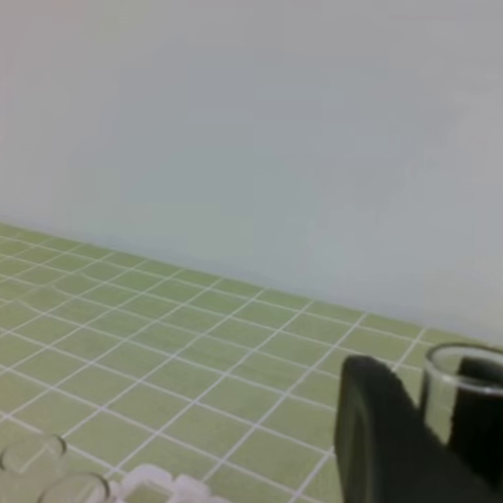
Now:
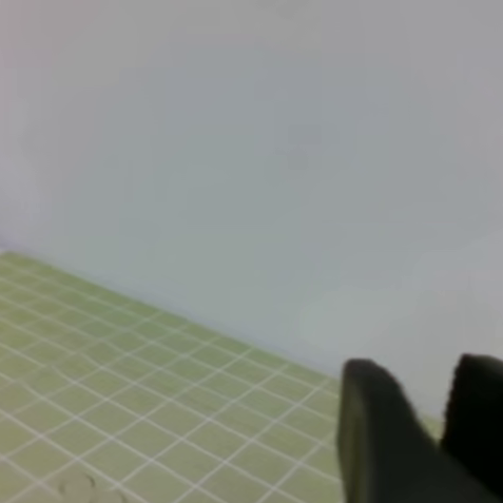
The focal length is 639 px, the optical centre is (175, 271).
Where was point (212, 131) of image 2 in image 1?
[150, 19]
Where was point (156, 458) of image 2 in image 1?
[107, 405]
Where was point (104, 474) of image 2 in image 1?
[41, 429]
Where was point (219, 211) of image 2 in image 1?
[169, 119]
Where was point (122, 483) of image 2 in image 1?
[63, 438]
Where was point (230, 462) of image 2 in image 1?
[200, 400]
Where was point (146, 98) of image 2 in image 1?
out of view
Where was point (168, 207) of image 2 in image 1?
[110, 125]
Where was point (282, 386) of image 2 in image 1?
[259, 313]
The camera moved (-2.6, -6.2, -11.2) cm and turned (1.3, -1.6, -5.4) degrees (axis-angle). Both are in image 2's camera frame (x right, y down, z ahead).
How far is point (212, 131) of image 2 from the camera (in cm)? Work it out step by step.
Same point in image 1: (150, 19)
Lens distortion: small
Without the rotation = (150, 19) rotated by (-1.3, 1.6, 5.4) degrees = (191, 35)
Disparity in y = 35 - 131 = -96 px
Pixels from centre = 35 - 271 = -236 px
Depth = (focal length * move down - pixels from centre * move ahead) / disparity = (639 * (-6.2) - (-236) * (-11.2)) / (-96) = (-3961.8 - 2643.2) / (-96) = -6605 / (-96) = 68.8 cm
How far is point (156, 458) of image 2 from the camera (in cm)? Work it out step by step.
Same point in image 1: (107, 405)
Lens distortion: small
Without the rotation = (107, 405) rotated by (-1.3, 1.6, 5.4) degrees = (112, 414)
Disparity in x = 112 - 156 = -44 px
Pixels from centre = 112 - 175 = -63 px
Depth = (focal length * move right - pixels from centre * move ahead) / disparity = (639 * (-2.6) - (-63) * (-11.2)) / (-44) = (-1661.4 - 705.6) / (-44) = -2367 / (-44) = 53.8 cm
